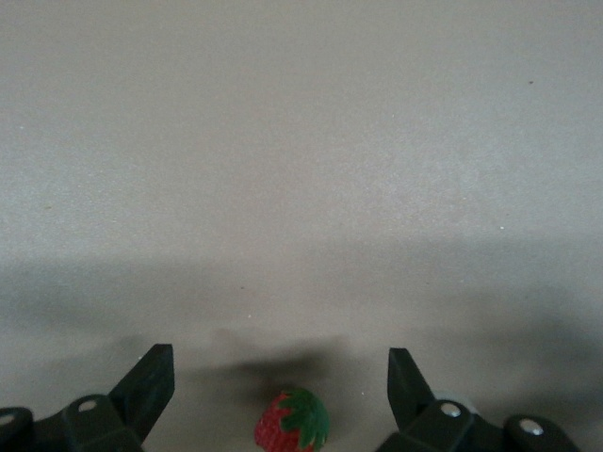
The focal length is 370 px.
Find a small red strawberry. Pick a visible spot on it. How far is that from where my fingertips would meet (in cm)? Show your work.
Where the fingertips would meet: at (281, 368), depth ≈ 16.4 cm
Small red strawberry: at (294, 424), depth ≈ 15.6 cm
Forward = object depth - fingertip depth = 15.6 - 16.4 = -0.8 cm
Right of the fingertips ≈ 0.6 cm
Down from the fingertips ≈ 2.1 cm
Distance = √(forward² + right² + down²) = √((-0.8)² + 0.6² + 2.1²) = 2.3 cm
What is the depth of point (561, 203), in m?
0.198
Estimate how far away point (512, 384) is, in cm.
19.3
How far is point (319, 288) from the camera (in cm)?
18.4
